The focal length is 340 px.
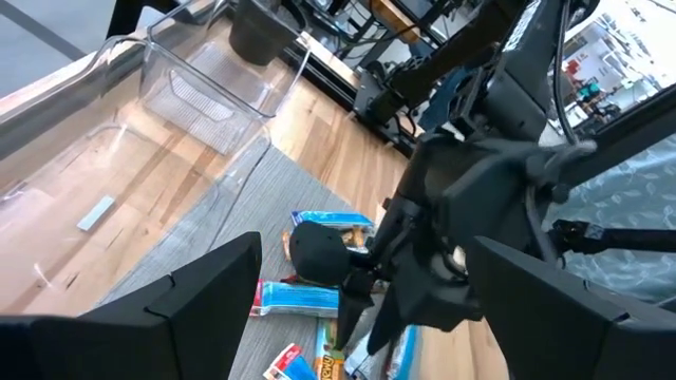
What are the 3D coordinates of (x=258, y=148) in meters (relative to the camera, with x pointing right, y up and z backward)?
(-0.121, 0.066, -0.507)

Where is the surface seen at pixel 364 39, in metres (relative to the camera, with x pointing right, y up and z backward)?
(0.209, 1.295, -2.881)

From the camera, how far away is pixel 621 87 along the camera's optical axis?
446.8 centimetres

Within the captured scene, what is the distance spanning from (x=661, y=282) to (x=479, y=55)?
7.204ft

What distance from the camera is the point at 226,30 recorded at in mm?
604

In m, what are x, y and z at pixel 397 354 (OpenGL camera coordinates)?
(0.074, -0.207, -0.437)

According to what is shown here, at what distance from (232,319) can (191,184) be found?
0.352 m

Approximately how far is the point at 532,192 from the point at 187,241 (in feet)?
1.062

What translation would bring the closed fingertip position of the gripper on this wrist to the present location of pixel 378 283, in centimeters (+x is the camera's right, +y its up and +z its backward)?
(2.5, -6.3, -20.0)

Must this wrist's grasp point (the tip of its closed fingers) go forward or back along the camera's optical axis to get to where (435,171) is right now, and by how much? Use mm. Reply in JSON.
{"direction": "forward", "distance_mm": 140}

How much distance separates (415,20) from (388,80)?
1.219 meters

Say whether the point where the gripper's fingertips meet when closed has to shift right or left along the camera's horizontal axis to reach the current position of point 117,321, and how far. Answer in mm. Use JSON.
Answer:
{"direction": "left", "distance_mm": 46}

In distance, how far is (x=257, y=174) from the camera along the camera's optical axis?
475mm

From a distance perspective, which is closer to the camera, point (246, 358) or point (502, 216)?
point (502, 216)

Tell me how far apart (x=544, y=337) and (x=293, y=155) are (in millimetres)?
497

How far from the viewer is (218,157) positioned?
449 mm

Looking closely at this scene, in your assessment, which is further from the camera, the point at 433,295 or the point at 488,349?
the point at 488,349

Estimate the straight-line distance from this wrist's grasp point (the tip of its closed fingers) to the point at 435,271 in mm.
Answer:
162

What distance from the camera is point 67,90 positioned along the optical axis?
34.8cm

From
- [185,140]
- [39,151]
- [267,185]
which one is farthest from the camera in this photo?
[267,185]

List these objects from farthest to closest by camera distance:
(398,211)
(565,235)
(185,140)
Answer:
(565,235), (185,140), (398,211)

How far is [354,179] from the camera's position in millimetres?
615

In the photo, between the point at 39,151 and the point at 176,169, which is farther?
the point at 176,169

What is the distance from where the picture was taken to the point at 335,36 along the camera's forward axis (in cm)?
280.0

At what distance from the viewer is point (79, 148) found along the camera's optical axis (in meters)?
0.342

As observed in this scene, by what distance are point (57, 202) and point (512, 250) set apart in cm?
36.9

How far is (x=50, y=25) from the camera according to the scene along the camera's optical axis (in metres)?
1.423
